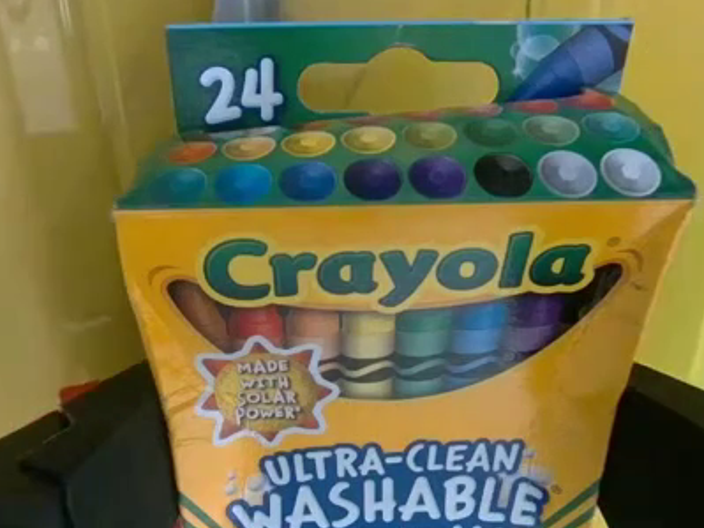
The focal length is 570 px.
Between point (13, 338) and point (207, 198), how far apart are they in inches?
3.00

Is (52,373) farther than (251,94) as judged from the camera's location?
Yes

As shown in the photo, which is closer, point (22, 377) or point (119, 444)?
point (119, 444)

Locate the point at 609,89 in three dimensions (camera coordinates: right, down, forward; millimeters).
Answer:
(37, -25, 82)

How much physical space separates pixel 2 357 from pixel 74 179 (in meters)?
0.042

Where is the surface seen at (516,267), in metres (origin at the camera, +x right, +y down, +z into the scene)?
(0.020, 0.000, 0.070)

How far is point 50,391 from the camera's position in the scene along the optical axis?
0.122m

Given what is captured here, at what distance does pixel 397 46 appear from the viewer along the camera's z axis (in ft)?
0.253

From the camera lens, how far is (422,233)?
68mm

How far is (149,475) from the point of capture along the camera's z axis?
0.079 m

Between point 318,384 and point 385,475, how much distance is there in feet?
0.059

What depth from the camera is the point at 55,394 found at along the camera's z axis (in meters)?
0.123

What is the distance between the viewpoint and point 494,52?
7.8 cm

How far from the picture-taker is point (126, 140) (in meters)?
0.109

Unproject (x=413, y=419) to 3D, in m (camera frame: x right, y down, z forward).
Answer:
(0.008, 0.021, 0.079)

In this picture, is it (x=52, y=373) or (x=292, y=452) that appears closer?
(x=292, y=452)

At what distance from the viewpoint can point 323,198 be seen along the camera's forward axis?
6.7 cm

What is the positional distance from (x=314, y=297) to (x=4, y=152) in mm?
74

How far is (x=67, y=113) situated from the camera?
105 mm

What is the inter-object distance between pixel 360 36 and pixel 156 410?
0.059 m
